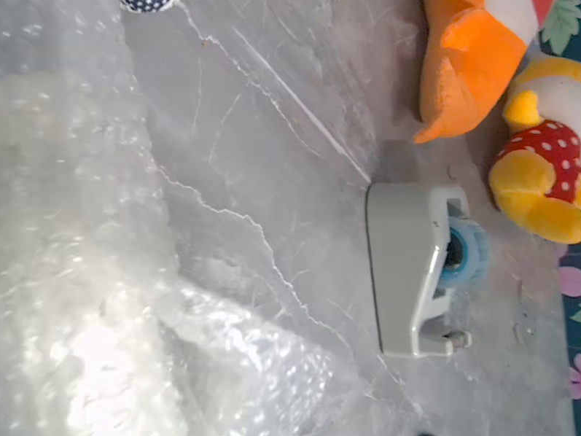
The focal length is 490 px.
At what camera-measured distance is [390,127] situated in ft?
1.360

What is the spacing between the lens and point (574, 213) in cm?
51.5

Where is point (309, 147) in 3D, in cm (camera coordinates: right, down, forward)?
(0.9, -4.4, 33.6)

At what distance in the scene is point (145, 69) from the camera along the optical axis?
237mm

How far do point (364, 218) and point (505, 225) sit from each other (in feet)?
0.828

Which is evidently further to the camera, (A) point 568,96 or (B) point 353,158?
(A) point 568,96

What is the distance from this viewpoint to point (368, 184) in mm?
387

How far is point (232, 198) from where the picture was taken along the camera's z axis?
0.280 meters

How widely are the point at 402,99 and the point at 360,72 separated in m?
0.058

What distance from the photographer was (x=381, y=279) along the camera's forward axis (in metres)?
0.379

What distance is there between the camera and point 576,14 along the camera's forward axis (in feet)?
2.379

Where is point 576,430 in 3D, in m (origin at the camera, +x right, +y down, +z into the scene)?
(0.347, 0.249, 0.746)

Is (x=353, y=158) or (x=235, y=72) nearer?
(x=235, y=72)

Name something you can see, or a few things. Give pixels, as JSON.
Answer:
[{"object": "vase", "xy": [18, 122]}]

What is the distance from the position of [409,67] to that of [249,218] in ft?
0.759

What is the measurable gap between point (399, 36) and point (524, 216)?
0.210 metres

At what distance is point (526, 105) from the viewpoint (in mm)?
541

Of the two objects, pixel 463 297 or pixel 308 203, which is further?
pixel 463 297
